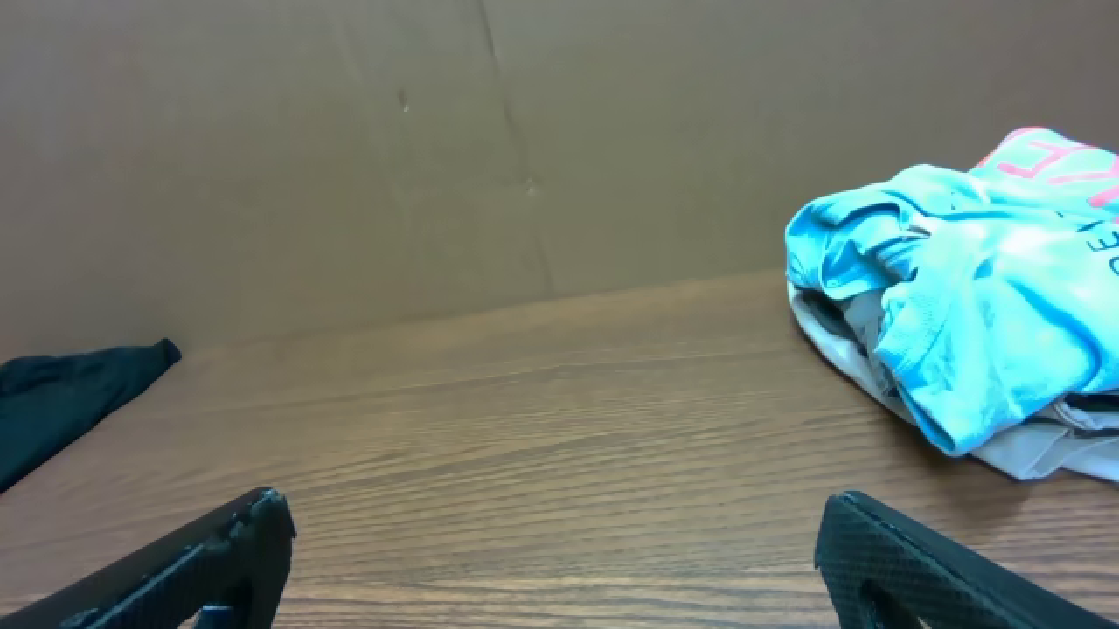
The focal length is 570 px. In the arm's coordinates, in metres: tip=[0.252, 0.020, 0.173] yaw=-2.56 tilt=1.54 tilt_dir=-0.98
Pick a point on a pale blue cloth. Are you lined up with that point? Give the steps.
Pale blue cloth: at (985, 247)
Spot straight below the gripper: below the picture
Offset right in the picture ~ 0.216 m
Offset up in the picture ~ 0.216 m
Picture right, in the arm's axes = (cos(yaw), sin(yaw)) = (cos(-2.56), sin(-2.56)) = (-0.836, -0.549)
Picture up, in the arm's axes = (-sin(yaw), cos(yaw)) = (0.549, -0.836)
Move = offset right * picture right + offset up * picture up = 0.216 * (-0.836, -0.549) + 0.216 * (0.549, -0.836) = (-0.062, -0.299) m
New position = tip + move = (0.252, 0.020) + (-0.062, -0.299) = (0.190, -0.279) m
Length of the move = sqrt((-0.062)**2 + (-0.299)**2) = 0.305 m
Lined up (within 0.02 m)? 0.305 >= 0.02, so no
